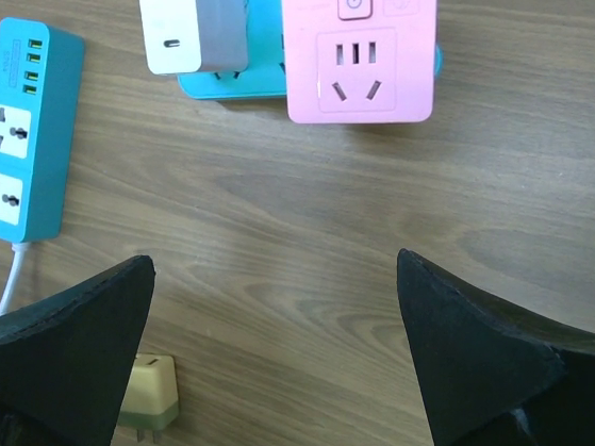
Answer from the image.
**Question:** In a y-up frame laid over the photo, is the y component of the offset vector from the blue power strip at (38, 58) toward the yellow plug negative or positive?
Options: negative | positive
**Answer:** negative

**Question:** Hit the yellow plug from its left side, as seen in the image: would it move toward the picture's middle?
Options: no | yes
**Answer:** yes

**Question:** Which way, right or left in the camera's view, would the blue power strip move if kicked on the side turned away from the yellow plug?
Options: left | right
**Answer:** right

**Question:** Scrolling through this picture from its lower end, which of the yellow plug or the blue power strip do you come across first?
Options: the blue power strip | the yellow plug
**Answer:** the yellow plug

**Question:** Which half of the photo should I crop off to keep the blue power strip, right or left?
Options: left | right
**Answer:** right

